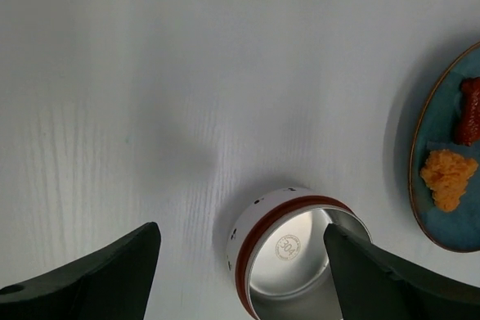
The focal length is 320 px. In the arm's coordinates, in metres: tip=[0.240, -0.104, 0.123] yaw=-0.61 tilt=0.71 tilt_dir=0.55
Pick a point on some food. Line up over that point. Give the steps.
Food: pixel (447, 171)
Where the gripper would land: (199, 185)
Offset right in the picture ≈ 0.212 m
Offset up in the picture ≈ 0.009 m
Picture right, in the arm's axes = (cos(yaw), sin(yaw)) = (cos(-0.61), sin(-0.61)) = (0.820, -0.573)
Picture up, in the arm's axes = (-sin(yaw), cos(yaw)) = (0.573, 0.820)
Move = offset right · picture right + offset up · picture up = 0.212 · (0.820, -0.573) + 0.009 · (0.573, 0.820) = (0.179, -0.114) m
Target = tip + move = (0.240, -0.104) + (0.179, -0.114) = (0.419, -0.218) m
Length of the move = √(0.179² + (-0.114)²) = 0.212 m
Lined up before moving (within 0.02 m)? 0.212 ≥ 0.02, so no
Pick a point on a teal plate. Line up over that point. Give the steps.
Teal plate: pixel (477, 225)
Where the gripper would land: (199, 185)
Offset right in the picture ≈ 0.301 m
Offset up in the picture ≈ -0.058 m
Picture right, in the arm's axes = (cos(yaw), sin(yaw)) = (cos(-0.61), sin(-0.61)) = (0.820, -0.573)
Picture up, in the arm's axes = (-sin(yaw), cos(yaw)) = (0.573, 0.820)
Move = offset right · picture right + offset up · picture up = 0.301 · (0.820, -0.573) + (-0.058) · (0.573, 0.820) = (0.214, -0.220) m
Target = tip + move = (0.240, -0.104) + (0.214, -0.220) = (0.454, -0.324) m
Length of the move = √(0.214² + (-0.220)²) = 0.307 m
Lined up before moving (within 0.02 m)? 0.307 ≥ 0.02, so no
